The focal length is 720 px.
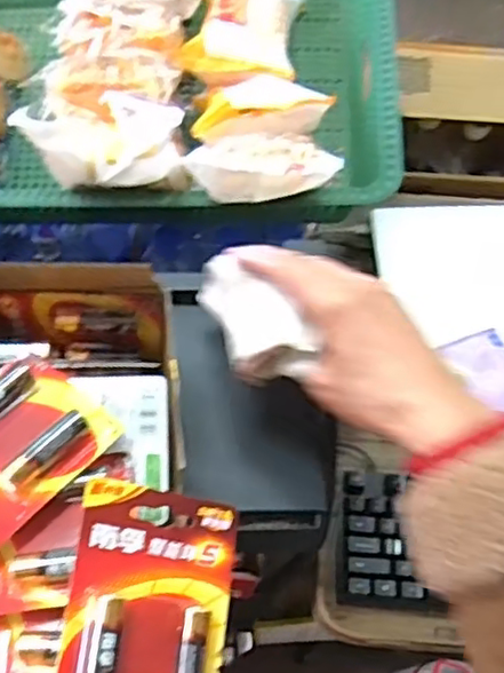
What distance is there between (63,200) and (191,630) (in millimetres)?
466

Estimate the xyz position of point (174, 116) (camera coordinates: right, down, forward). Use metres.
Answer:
(-0.065, -0.169, 0.612)

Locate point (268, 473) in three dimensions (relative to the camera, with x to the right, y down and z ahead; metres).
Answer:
(0.010, 0.094, 0.471)

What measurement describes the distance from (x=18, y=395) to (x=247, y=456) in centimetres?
16.7

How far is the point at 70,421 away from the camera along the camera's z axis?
35.8 centimetres

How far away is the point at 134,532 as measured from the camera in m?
0.336

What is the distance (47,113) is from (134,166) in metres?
0.087

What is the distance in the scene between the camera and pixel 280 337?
0.412m

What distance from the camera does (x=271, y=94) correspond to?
644mm

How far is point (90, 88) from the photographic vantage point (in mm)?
661

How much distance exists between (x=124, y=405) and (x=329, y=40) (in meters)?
0.592

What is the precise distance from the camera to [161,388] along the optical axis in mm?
393

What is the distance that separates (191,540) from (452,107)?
2.372 ft

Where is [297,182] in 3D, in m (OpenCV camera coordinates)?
(0.034, -0.115, 0.603)

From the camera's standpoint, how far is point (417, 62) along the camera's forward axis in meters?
0.914

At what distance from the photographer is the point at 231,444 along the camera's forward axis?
0.481 meters

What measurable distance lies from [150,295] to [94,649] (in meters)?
0.210

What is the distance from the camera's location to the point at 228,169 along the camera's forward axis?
59.5cm
